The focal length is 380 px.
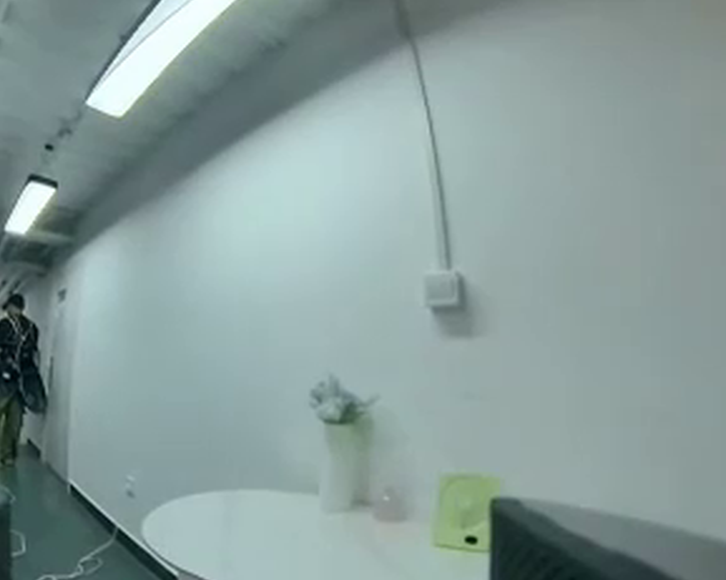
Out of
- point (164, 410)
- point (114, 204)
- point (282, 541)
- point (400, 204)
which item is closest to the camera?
point (282, 541)

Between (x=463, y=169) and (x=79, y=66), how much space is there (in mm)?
1790

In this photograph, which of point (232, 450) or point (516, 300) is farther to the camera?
point (232, 450)

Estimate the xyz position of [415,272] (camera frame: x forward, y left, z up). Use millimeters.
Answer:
(1064, -143, 47)

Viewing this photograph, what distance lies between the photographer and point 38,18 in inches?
40.16

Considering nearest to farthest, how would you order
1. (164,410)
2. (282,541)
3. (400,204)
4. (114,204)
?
(282,541) < (400,204) < (164,410) < (114,204)

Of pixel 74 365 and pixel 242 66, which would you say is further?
pixel 74 365

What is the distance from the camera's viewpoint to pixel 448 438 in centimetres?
93.4

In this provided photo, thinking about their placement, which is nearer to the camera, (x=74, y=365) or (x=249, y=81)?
(x=249, y=81)

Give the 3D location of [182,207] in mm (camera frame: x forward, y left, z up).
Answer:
(1778, 910, 445)

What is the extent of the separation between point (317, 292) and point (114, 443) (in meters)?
1.718

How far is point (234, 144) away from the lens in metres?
1.617

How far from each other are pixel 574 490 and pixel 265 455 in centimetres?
93.1

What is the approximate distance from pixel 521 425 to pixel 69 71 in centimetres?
229.3

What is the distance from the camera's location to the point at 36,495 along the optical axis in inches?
75.53

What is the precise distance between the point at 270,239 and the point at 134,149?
1526 mm

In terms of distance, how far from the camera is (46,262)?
130.22 inches

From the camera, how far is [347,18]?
1.355 m

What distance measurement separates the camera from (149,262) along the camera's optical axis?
1894 millimetres

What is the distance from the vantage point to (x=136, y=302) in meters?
1.910

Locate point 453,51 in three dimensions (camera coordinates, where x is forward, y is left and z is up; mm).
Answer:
(1098, -307, 715)

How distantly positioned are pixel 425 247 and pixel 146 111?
1.771 metres

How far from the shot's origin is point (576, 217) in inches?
34.38
